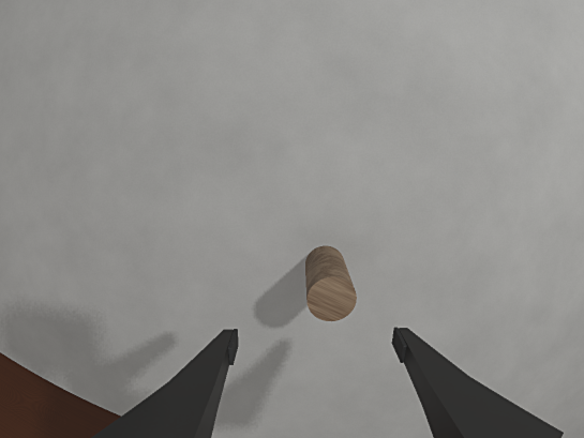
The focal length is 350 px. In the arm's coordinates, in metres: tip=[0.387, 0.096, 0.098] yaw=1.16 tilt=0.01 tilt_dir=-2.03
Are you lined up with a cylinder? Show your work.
Cylinder: at (328, 285)
Going straight down, the gripper lands at: (313, 305)
Gap right in the image ≈ 0.007 m
Gap up in the image ≈ 0.011 m
Image right, in the arm's axes = (cos(yaw), sin(yaw)) = (cos(1.16), sin(1.16)) = (0.399, 0.917)
Image up, in the arm's axes = (-sin(yaw), cos(yaw)) = (-0.917, 0.399)
Move = gap right * image right + gap up * image up = 0.007 * (0.399, 0.917) + 0.011 * (-0.917, 0.399) = (-0.007, 0.011) m
Goal = tip + move = (0.387, 0.096) + (-0.007, 0.011) = (0.380, 0.107) m
Distance to move = sqrt((-0.007)^2 + 0.011^2) = 0.013 m
Lined up (within 0.02 m)? 0.013 < 0.02, so yes
